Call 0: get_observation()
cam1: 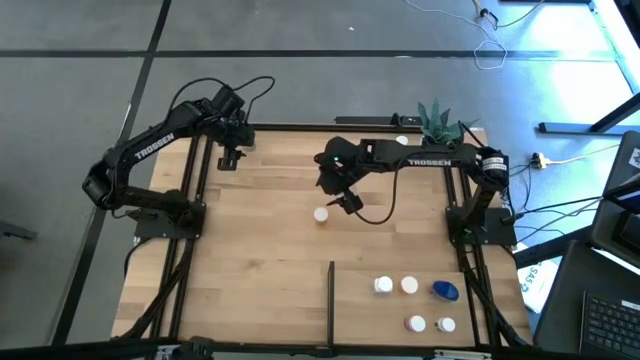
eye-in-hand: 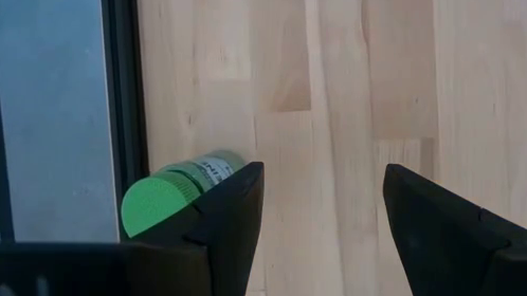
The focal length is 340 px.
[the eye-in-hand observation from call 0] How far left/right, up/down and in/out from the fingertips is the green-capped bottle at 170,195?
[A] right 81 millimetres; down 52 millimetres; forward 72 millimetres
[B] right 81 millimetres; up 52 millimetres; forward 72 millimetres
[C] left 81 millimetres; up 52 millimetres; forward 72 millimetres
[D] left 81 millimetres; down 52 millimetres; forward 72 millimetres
D
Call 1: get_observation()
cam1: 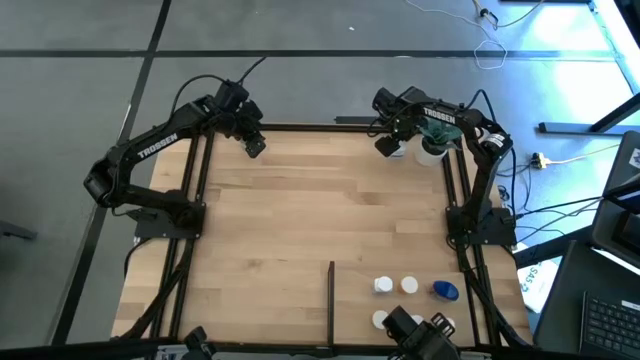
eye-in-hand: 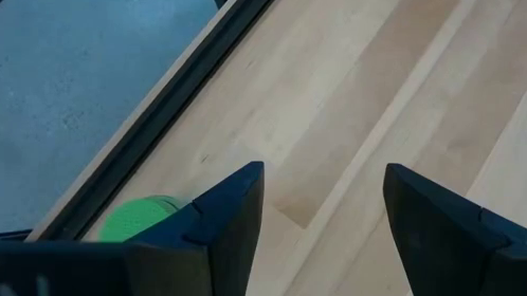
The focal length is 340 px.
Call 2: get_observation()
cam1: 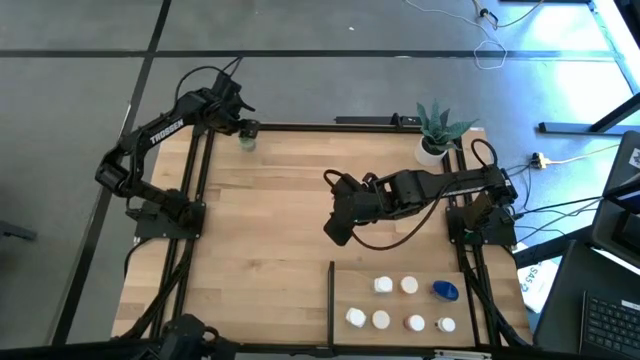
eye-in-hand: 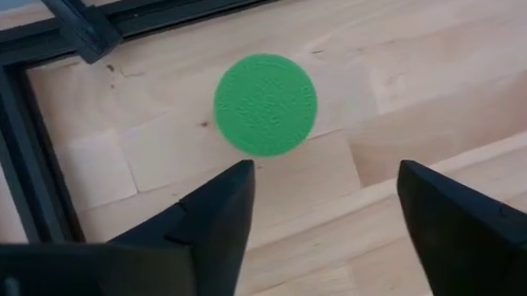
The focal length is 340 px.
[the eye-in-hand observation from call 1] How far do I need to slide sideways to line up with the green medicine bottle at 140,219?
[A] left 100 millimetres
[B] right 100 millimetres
A
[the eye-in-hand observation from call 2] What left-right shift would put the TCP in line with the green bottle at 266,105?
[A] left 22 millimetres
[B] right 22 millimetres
A
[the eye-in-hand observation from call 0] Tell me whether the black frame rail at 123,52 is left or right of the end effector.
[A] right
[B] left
B
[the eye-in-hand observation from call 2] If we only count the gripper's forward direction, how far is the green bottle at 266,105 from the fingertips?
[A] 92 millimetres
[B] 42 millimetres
B
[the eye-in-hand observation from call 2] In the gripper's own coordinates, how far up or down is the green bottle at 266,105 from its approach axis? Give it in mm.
up 11 millimetres
